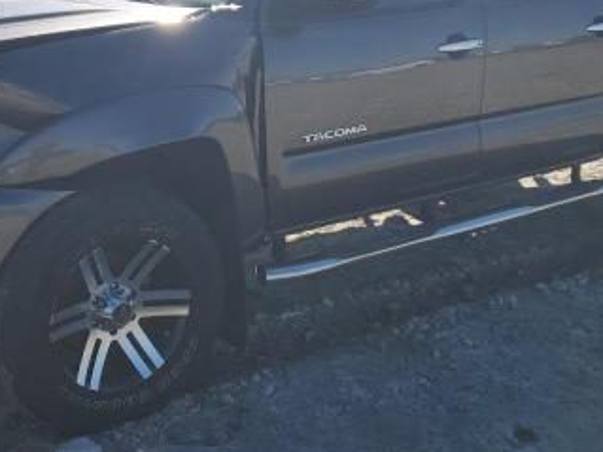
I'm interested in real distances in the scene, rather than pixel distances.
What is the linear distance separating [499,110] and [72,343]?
2.28m

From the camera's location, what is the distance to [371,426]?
11.6 feet

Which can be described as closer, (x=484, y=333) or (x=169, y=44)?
(x=169, y=44)

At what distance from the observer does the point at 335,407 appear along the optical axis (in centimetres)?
365

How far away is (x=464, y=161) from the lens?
4.37 metres

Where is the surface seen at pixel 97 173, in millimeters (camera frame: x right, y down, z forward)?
(-692, -179, 3155)

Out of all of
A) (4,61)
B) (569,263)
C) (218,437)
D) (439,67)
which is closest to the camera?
(4,61)

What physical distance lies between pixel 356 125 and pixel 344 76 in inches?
8.6

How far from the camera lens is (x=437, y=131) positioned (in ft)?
13.7

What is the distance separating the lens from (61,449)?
3.24 m

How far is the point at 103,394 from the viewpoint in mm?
3336

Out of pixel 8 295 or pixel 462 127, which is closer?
pixel 8 295

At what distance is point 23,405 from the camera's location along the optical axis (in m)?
3.17

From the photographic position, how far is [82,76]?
3.01 metres

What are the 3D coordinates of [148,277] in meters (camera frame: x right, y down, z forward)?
(-0.55, 0.18, 3.40)

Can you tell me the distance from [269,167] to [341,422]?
0.99 metres

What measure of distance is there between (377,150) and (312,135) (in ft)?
1.23

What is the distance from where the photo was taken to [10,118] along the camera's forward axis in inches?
114

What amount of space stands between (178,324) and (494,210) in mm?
1895

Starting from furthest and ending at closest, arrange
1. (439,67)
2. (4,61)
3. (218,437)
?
(439,67) → (218,437) → (4,61)

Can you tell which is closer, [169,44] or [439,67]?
[169,44]

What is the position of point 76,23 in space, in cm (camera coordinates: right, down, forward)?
(-77, -69, 315)

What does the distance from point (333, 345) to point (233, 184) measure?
1046mm
